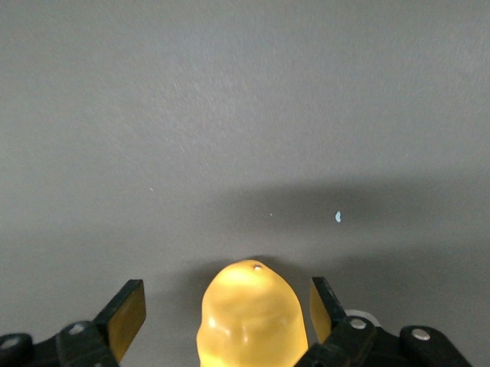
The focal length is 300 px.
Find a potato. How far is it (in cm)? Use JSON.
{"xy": [249, 317], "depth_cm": 16.0}
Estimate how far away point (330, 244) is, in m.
0.201
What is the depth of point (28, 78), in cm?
20.4
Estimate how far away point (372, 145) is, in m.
0.192
